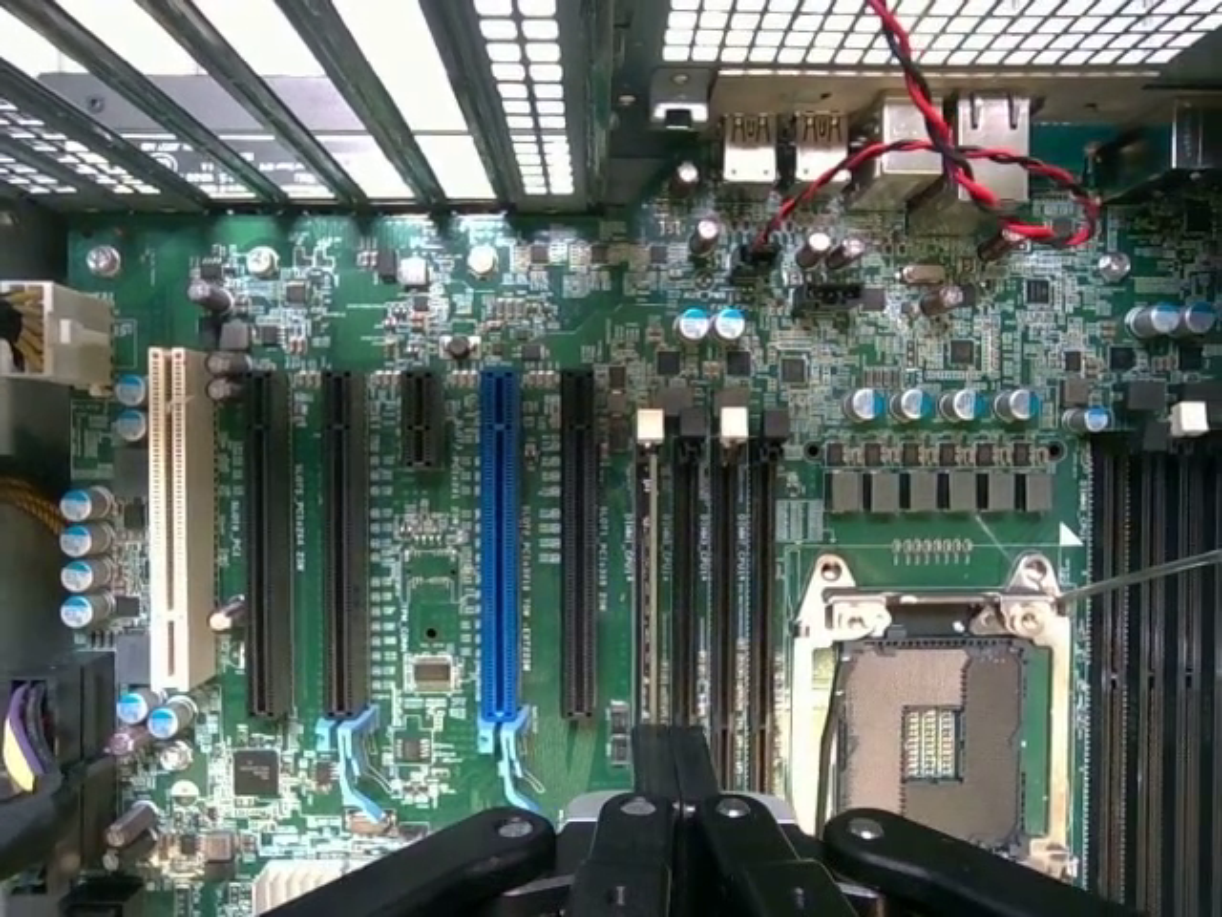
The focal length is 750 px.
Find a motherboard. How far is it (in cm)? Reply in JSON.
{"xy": [468, 497], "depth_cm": 20.2}
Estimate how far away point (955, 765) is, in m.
0.204
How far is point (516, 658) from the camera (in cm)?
19.7
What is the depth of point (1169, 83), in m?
0.171
